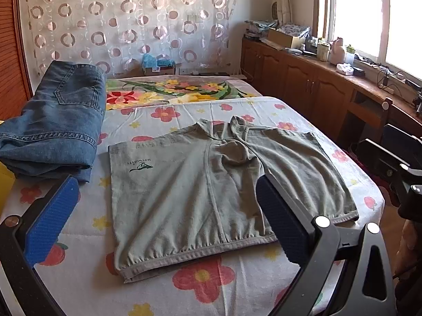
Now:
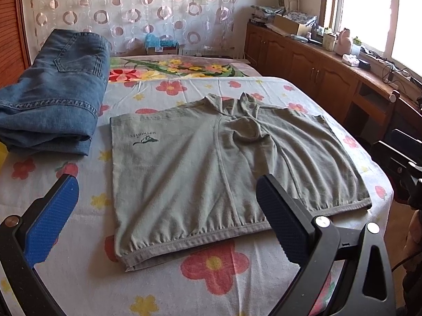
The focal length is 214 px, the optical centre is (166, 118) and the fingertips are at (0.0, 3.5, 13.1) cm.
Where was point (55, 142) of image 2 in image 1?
[59, 171]
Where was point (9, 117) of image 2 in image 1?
[17, 149]
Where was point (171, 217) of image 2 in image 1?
[164, 236]
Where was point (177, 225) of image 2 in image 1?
[168, 243]
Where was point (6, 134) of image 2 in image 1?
[14, 164]
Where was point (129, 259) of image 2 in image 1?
[126, 272]
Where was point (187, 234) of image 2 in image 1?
[177, 251]
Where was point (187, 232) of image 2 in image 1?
[177, 249]
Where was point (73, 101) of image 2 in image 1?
[73, 134]
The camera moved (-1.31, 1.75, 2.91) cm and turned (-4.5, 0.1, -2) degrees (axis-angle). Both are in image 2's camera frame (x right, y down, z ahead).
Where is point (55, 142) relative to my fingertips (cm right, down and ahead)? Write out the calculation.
Match in image 1: (59, 171)
Lens distortion: too large to triangulate
Depth ≈ 25.5 cm
Right of the camera ≈ -14.7 cm
Down from the camera ≈ 3.2 cm
From the fingertips = (right, down, depth) - fingertips = (-14.7, 3.2, 25.5) - (0.0, 3.5, 13.1) = (-14.7, -0.3, 12.4) cm
Between the fingers? no
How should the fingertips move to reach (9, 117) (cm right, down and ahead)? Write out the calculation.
Match in image 1: (17, 149)
Lens distortion: too large to triangulate
Depth ≈ 20.7 cm
Right of the camera ≈ -18.9 cm
Down from the camera ≈ -0.1 cm
From the fingertips = (right, down, depth) - fingertips = (-18.9, -0.1, 20.7) - (0.0, 3.5, 13.1) = (-18.9, -3.6, 7.6) cm
Between the fingers? no
